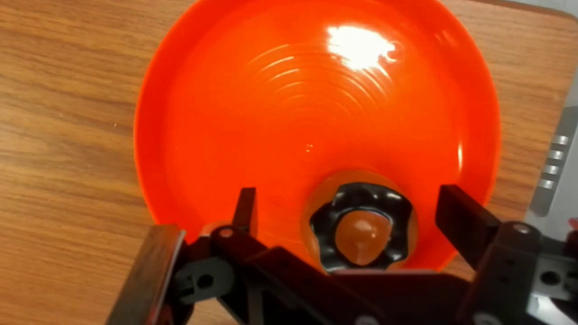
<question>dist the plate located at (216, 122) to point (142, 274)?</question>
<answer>Approximately 10.9 centimetres</answer>
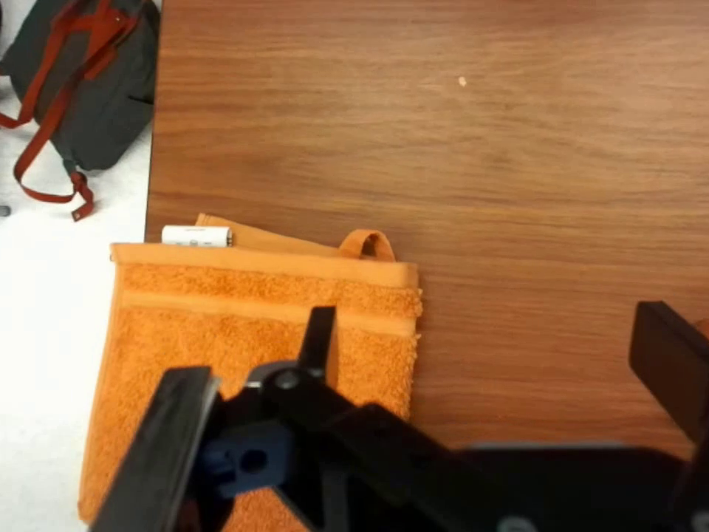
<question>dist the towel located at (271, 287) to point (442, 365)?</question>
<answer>Approximately 10.4 centimetres</answer>
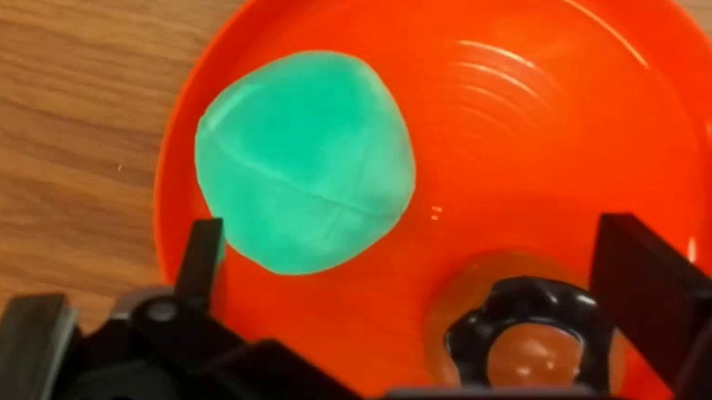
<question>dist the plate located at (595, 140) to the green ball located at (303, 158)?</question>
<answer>Approximately 10.4 centimetres</answer>
